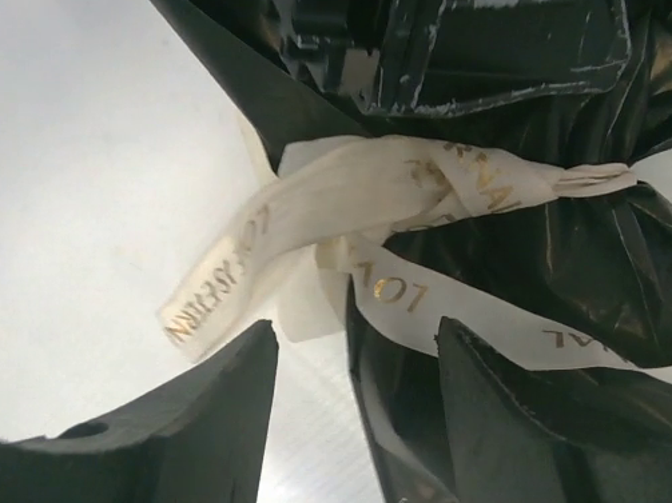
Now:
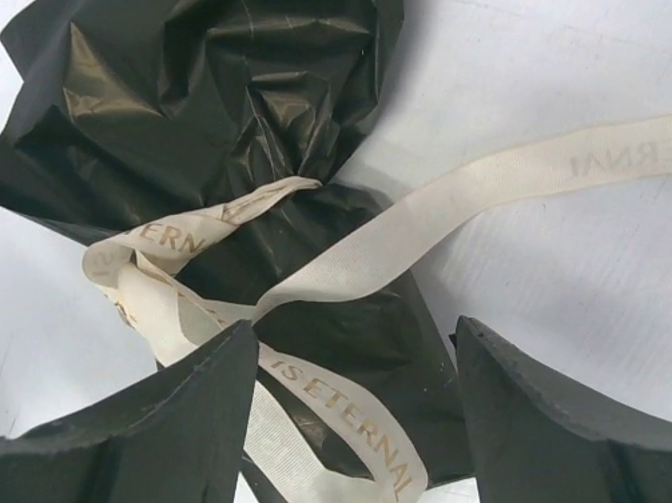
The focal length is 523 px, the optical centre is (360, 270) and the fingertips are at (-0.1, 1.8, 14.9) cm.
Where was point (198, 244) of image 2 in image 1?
[509, 205]
